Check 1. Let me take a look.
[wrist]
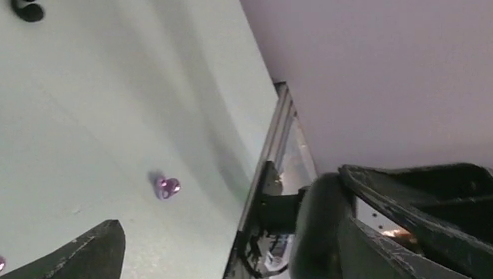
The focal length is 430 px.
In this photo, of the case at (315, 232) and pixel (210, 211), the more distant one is pixel (210, 211).
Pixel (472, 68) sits 778 millimeters from the camera.
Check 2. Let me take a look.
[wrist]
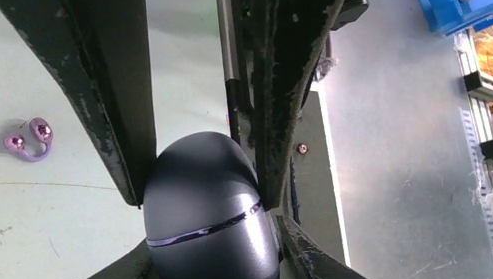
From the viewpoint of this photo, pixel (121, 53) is 83 millimeters away.
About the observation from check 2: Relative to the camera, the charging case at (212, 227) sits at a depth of 88 millimeters.
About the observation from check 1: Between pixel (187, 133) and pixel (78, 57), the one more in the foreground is pixel (78, 57).
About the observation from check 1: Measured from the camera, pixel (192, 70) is 557 millimeters away.
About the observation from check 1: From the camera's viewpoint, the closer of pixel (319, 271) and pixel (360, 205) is pixel (319, 271).
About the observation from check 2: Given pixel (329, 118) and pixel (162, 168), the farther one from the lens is pixel (329, 118).
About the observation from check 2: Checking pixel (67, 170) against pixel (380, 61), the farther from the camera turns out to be pixel (380, 61).
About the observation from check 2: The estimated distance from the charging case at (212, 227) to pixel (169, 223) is 10 millimeters.
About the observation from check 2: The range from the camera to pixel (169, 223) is 91 millimeters.
